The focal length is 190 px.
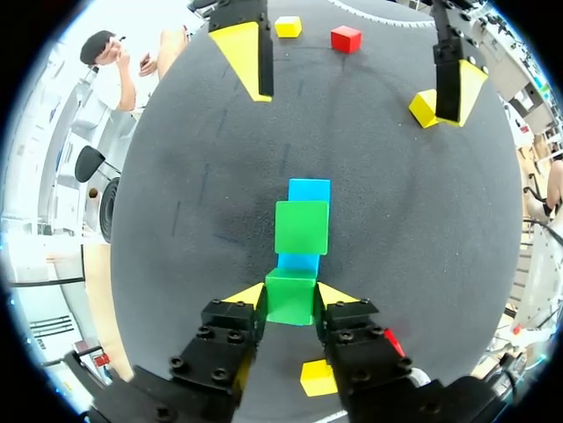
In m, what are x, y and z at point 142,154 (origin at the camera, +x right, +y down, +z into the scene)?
(-0.233, -0.096, 0.212)

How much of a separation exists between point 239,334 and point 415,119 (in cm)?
24.0

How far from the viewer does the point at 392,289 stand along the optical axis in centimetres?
14.6

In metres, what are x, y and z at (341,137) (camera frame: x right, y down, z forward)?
(0.050, -0.076, 0.164)

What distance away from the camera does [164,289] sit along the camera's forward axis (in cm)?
18.6

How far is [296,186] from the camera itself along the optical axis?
137 mm

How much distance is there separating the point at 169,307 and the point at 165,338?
6.7cm

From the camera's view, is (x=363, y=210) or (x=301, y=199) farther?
(x=363, y=210)

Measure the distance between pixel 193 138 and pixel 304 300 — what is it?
21.4cm

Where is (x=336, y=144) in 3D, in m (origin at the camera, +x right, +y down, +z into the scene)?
(0.045, -0.068, 0.164)

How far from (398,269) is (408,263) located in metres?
0.012

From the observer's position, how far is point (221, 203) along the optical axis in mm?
179

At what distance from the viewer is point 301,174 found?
168 millimetres

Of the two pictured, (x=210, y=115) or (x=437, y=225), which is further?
(x=210, y=115)

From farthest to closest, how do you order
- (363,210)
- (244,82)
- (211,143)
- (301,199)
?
(211,143)
(363,210)
(301,199)
(244,82)

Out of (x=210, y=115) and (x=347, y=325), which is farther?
(x=210, y=115)

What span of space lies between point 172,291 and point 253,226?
0.462ft

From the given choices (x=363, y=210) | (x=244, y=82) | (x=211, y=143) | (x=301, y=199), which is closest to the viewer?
(x=244, y=82)

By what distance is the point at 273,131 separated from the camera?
0.576 feet

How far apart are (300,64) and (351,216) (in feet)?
0.647

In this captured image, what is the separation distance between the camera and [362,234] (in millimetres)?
155

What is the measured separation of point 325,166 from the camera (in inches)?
6.48

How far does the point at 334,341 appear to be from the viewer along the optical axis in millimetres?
60
